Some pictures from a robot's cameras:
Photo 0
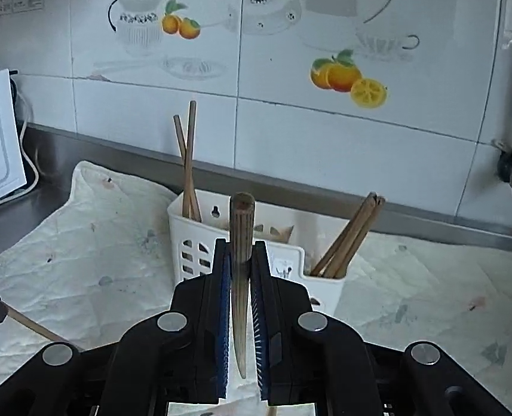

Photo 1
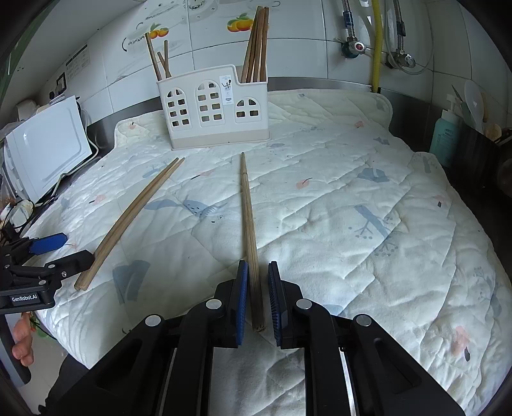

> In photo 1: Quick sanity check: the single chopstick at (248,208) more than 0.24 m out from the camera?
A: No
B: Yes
A
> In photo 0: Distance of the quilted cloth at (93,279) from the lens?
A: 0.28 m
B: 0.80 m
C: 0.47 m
C
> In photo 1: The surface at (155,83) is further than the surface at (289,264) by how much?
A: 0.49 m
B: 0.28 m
B
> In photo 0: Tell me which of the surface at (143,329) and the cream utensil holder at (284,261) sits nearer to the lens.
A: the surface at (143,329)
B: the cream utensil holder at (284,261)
A
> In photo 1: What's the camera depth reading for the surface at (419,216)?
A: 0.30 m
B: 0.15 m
B
